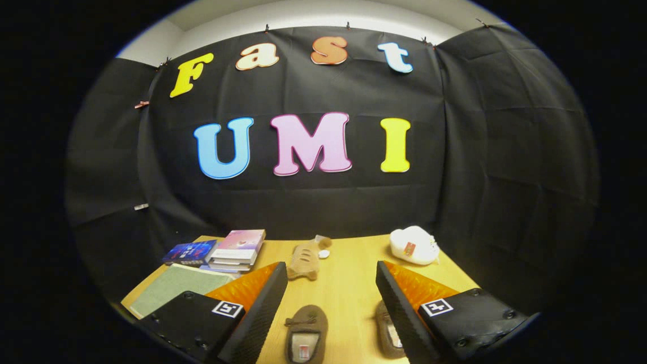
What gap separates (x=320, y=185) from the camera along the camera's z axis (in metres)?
0.849

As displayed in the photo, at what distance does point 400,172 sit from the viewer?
859 millimetres

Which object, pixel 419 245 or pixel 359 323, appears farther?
pixel 419 245

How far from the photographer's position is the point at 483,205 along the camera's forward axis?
626 millimetres

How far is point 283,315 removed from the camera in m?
0.350

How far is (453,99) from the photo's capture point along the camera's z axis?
0.729 meters

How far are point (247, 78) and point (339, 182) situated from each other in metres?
0.762

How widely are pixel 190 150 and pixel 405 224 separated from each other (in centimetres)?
123.7

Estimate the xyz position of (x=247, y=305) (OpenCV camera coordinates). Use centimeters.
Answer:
(-4.2, 7.5, 7.2)

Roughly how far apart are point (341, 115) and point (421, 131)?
42.2 centimetres

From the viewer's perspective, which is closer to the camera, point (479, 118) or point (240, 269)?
point (240, 269)

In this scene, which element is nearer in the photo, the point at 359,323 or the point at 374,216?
the point at 359,323

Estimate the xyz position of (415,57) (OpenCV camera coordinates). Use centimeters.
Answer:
(52.1, -84.8, 74.4)

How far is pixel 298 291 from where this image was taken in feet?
1.498

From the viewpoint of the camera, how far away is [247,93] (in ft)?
2.461

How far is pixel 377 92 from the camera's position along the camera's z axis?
2.578ft

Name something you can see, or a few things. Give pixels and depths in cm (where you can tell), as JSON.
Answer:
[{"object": "brown fish-shaped plush", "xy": [305, 260], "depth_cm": 54.2}, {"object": "dark blue book", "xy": [190, 252], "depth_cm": 54.1}, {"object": "green cloth", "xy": [175, 285]}, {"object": "wooden table", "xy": [347, 294], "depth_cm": 43.0}, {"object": "white plush toy", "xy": [414, 245], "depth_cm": 49.2}]

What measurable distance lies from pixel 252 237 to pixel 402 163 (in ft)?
2.566
